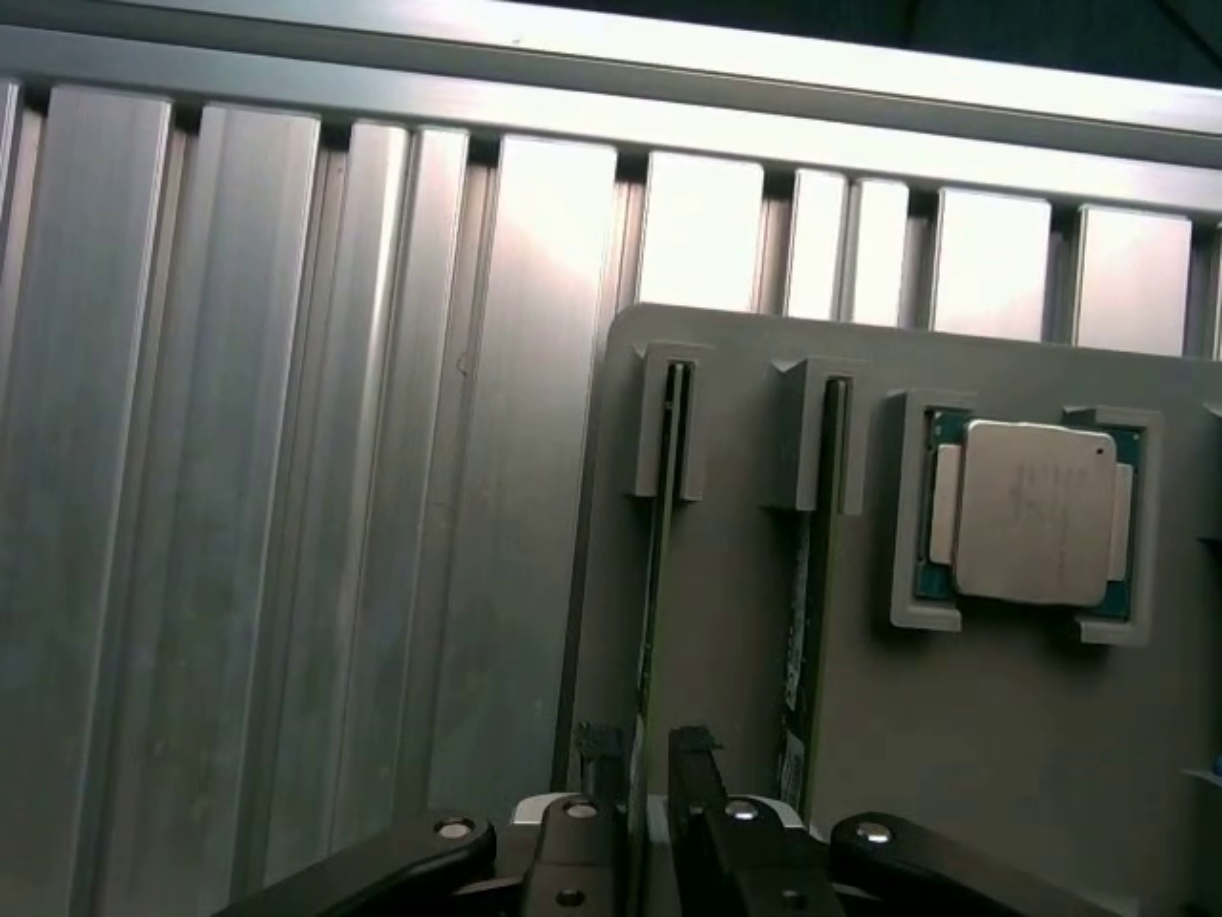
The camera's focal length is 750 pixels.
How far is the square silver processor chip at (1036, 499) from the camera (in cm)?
17.9
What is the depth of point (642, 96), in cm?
20.3
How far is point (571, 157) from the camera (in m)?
0.20
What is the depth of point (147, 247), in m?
0.20
